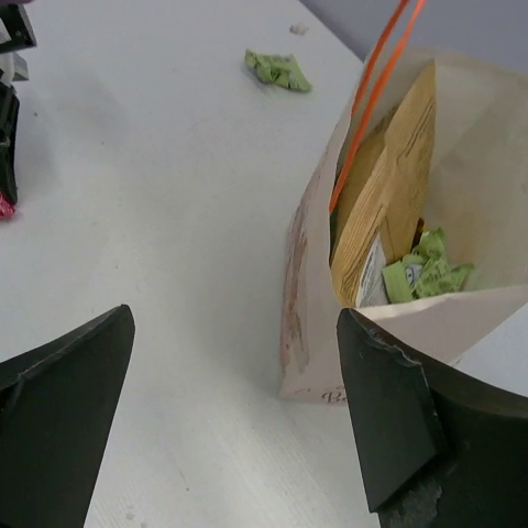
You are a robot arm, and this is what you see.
farther item, the small green snack packet located at (x=278, y=70) vs the bag located at (x=515, y=180): The small green snack packet.
the small green snack packet located at (x=278, y=70) end-to-end length: 8.6 centimeters.
